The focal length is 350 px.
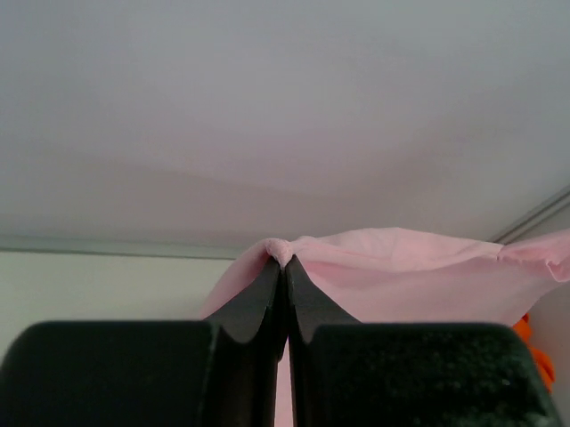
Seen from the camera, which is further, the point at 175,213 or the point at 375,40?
the point at 175,213

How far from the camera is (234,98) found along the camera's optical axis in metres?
0.383

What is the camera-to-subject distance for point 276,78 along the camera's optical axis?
1.236ft

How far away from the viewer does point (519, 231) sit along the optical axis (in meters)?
0.872

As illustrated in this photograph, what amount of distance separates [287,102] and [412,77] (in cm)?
15.6

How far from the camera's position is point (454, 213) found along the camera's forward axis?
731 mm

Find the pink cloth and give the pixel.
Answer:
[410, 268]

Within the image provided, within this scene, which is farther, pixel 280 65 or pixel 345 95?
pixel 345 95

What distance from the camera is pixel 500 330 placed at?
3.2 cm

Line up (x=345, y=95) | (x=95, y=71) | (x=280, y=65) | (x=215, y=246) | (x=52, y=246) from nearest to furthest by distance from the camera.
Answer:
1. (x=95, y=71)
2. (x=280, y=65)
3. (x=345, y=95)
4. (x=52, y=246)
5. (x=215, y=246)

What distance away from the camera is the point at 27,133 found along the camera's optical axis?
1.171ft

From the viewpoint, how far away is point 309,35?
0.347 metres

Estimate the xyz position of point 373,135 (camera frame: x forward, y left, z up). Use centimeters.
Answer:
(48.1, -12.1, 11.5)

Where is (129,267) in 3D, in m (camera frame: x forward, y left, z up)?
(0.507, 0.228, -0.070)

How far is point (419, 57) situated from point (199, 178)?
30.6cm

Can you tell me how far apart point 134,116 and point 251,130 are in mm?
132

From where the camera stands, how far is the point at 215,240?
0.587 metres

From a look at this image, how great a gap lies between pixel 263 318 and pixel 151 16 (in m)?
0.318
